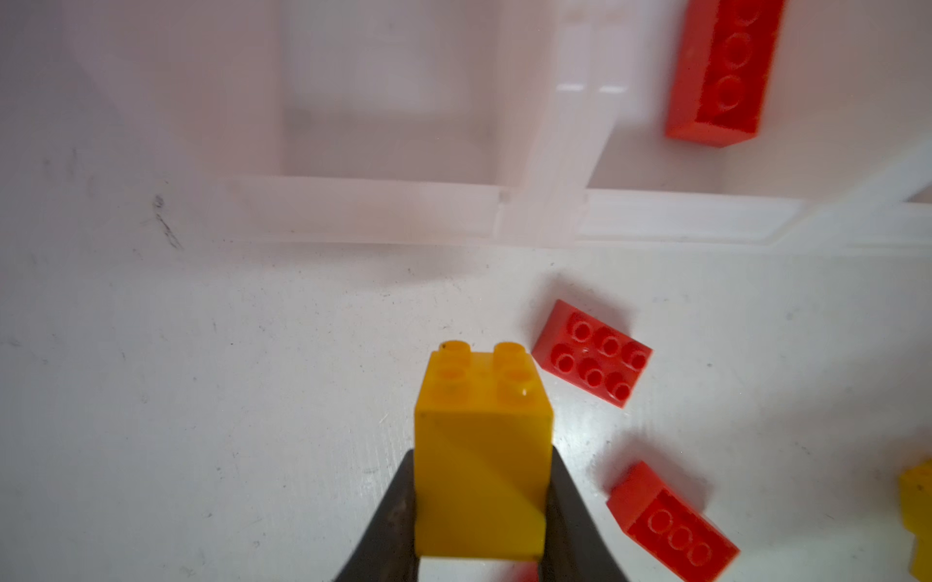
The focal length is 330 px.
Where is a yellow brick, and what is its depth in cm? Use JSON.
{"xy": [481, 453], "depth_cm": 7.2}
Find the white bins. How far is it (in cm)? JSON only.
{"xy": [680, 217], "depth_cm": 12.6}
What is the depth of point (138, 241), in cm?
14.9
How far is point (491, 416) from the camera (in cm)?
7.1
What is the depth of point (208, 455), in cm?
16.5
